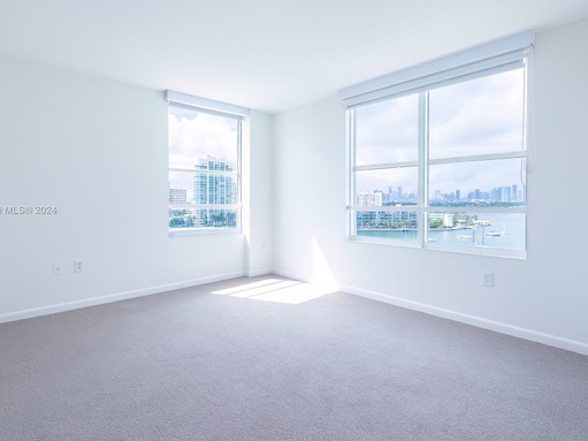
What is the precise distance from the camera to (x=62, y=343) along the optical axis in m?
2.72

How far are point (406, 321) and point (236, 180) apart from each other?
2.98 m

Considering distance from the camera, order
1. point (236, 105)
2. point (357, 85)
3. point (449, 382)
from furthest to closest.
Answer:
point (236, 105)
point (357, 85)
point (449, 382)

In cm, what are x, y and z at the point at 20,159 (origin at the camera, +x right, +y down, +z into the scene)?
(-256, -57, 318)

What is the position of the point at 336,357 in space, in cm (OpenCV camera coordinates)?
(30, 98, 259)

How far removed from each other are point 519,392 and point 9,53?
464cm

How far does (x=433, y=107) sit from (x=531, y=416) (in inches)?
106

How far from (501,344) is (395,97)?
2501 mm

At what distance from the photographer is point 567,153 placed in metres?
2.75

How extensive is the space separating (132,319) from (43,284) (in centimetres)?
98

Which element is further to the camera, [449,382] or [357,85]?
[357,85]

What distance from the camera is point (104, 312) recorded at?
346 cm

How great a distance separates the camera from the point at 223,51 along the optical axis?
10.00 feet

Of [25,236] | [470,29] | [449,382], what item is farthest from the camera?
[25,236]

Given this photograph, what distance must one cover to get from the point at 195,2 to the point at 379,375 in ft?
8.96

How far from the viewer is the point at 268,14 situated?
8.08 feet

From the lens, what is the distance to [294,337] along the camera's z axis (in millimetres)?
2932

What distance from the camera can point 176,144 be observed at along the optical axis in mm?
4388

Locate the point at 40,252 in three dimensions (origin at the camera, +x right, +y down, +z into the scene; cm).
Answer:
(-246, 31, 333)

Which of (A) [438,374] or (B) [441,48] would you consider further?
(B) [441,48]

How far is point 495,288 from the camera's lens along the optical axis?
3154 millimetres

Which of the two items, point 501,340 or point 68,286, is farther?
point 68,286

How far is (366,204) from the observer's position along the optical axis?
423 cm
